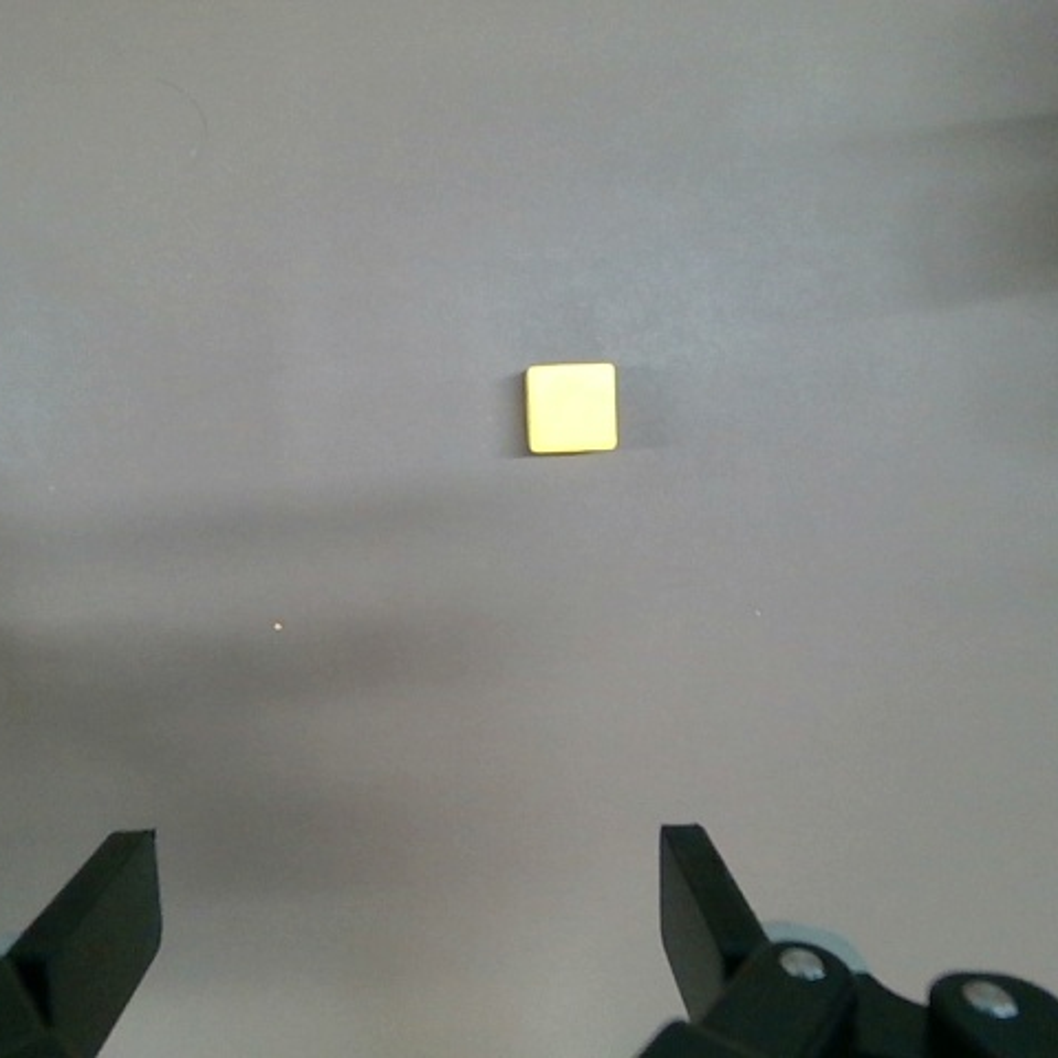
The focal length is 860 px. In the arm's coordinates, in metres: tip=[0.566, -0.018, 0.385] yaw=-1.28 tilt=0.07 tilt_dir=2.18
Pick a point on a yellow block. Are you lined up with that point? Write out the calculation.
Yellow block: at (571, 397)
Spot straight below the gripper: (481, 542)
Error right in the picture: about 0.054 m
Error up in the picture: about 0.090 m
Picture right, in the arm's axes = (cos(yaw), sin(yaw)) = (cos(-1.28), sin(-1.28)) = (0.287, -0.958)
Picture up, in the arm's axes = (-sin(yaw), cos(yaw)) = (0.958, 0.287)
Move = error right * picture right + error up * picture up = 0.054 * (0.287, -0.958) + 0.090 * (0.958, 0.287) = (0.102, -0.026) m
Goal = tip + move = (0.566, -0.018) + (0.102, -0.026) = (0.668, -0.044) m
Distance to move = sqrt(0.102^2 + (-0.026)^2) = 0.105 m
Lined up (within 0.02 m)? 0.105 >= 0.02, so no
